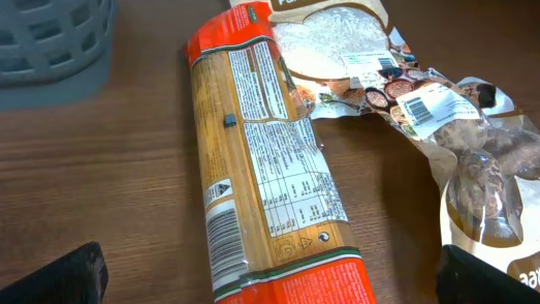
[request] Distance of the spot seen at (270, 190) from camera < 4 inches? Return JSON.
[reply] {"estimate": false}
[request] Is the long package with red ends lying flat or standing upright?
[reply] Lying flat
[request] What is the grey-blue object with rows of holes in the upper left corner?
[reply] A perforated plastic basket
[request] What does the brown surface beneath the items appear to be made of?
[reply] Wood
